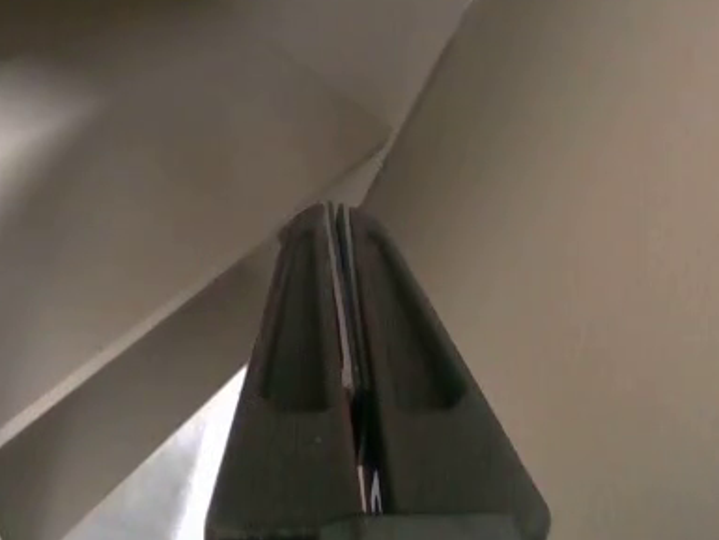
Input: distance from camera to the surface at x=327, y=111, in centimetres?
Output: 46.0 cm
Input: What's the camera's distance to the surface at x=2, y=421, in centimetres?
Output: 25.2 cm
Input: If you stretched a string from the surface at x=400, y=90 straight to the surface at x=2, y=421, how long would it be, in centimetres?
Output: 33.8 cm
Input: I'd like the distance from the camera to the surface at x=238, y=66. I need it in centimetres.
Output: 45.0 cm
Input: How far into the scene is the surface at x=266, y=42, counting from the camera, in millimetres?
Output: 477 mm
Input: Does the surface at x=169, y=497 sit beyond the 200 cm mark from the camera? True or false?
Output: false
